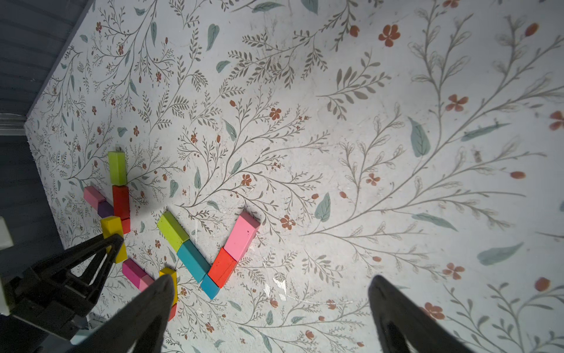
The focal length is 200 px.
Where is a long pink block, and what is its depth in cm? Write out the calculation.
Location: (245, 228)
Edge pixels: (230, 256), (251, 216)
Apparent size = sqrt((251 - 230)**2 + (256 - 216)**2) = 45 px
Physical size ~ 6.5 cm
Distance = focal length * physical size / apparent size = 200 * 6.5 / 45 = 28.9 cm
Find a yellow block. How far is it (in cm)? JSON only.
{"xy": [112, 228], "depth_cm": 27.4}
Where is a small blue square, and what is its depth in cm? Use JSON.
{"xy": [210, 288], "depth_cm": 31.0}
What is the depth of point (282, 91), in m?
0.231
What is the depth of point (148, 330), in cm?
8.1
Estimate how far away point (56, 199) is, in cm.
56.6
